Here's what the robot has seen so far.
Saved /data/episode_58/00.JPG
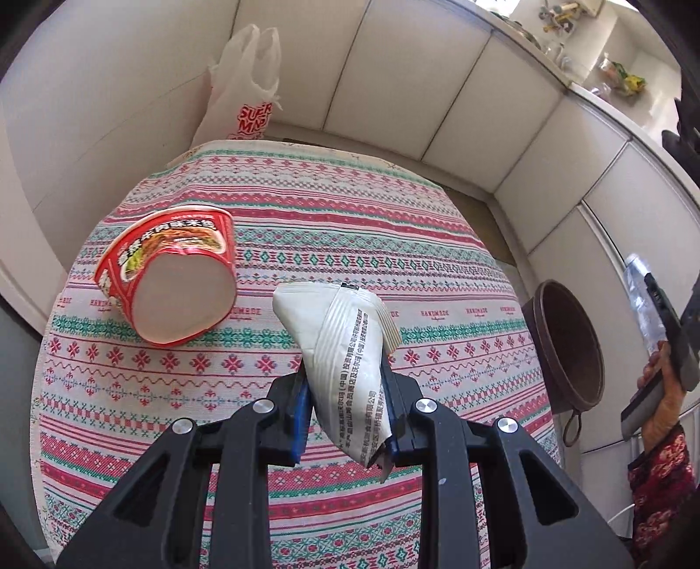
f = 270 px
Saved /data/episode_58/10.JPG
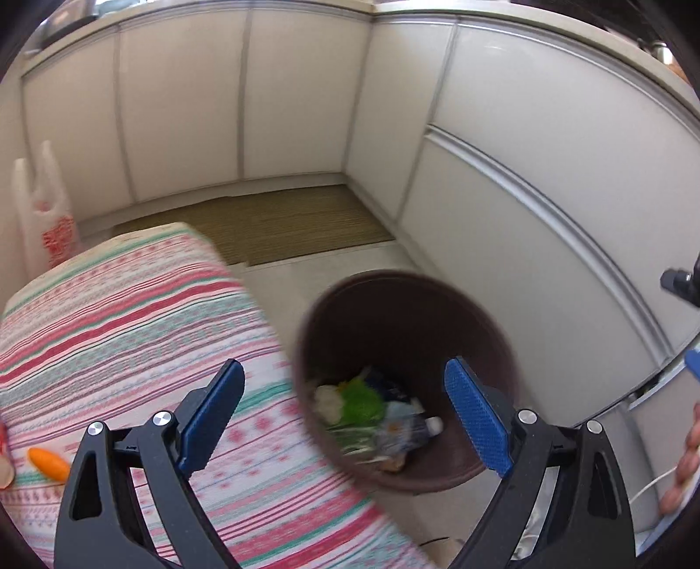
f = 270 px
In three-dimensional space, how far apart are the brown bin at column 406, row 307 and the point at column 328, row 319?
121 millimetres.

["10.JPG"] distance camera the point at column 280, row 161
880 millimetres.

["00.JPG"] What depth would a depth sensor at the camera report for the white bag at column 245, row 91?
502 millimetres.

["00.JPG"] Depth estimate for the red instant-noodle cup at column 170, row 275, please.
153 millimetres.

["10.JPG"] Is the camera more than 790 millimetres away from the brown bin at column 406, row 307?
No.

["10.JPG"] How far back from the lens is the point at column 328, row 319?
316 millimetres.

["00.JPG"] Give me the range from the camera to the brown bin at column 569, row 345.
446 millimetres.

